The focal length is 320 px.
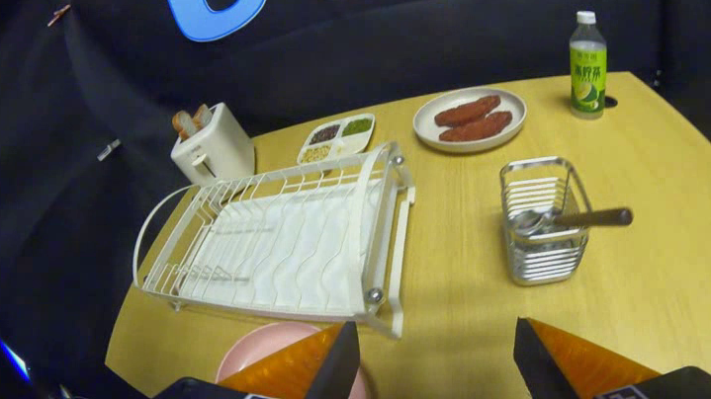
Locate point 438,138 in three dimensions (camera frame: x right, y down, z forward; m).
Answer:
(0.135, -0.117, 0.517)

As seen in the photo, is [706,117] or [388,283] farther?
[706,117]

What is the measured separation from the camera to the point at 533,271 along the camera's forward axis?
26.3 centimetres

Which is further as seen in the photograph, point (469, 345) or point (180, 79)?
point (180, 79)

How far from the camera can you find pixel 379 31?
2.154ft

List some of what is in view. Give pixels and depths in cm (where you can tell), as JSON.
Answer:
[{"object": "table", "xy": [684, 275], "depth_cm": 19.2}, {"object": "wire basket", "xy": [543, 235]}, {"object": "white dish rack", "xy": [280, 239], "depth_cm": 47.5}]

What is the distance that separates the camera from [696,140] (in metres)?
0.286

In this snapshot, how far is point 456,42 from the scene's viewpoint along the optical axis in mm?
647

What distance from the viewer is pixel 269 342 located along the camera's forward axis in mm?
330

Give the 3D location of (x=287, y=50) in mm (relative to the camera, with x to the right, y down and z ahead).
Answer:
(-192, -416, 722)

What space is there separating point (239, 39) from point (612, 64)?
996 millimetres

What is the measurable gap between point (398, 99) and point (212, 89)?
0.537 m

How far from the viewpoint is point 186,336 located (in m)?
0.411

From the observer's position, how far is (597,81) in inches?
14.37

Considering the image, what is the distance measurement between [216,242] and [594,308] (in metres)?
0.568

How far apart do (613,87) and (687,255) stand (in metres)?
0.452

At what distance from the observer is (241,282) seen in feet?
1.455

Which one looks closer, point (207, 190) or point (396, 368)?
point (396, 368)
